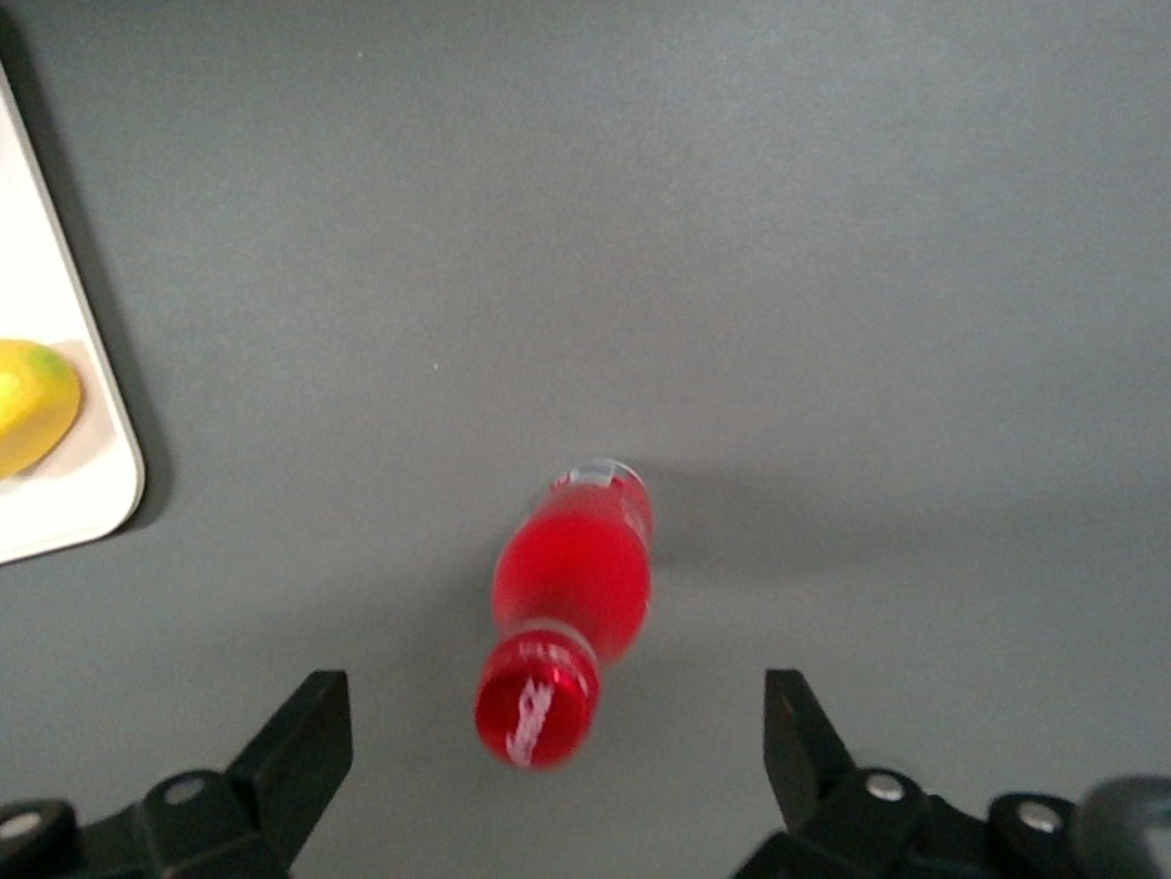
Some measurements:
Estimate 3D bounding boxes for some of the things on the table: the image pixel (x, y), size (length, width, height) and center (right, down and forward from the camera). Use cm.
- red bottle: [571, 590]; [4.6, 4.2, 17.5]; [0.0, 3.8, 24.1] cm

